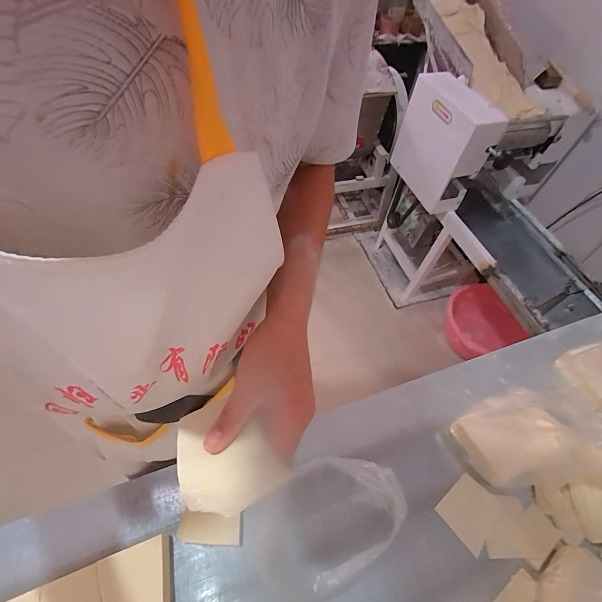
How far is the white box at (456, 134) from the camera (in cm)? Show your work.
Endpoints: (480, 94), (413, 194)
Physical size ~ 45.3 cm
Size in pixels = sqrt((480 - 413)**2 + (194 - 94)**2) = 120 px
Focal length ~ 320 px
Distance = focal length * physical size / size in pixels = 320 * 45.3 / 120 = 120.8 cm
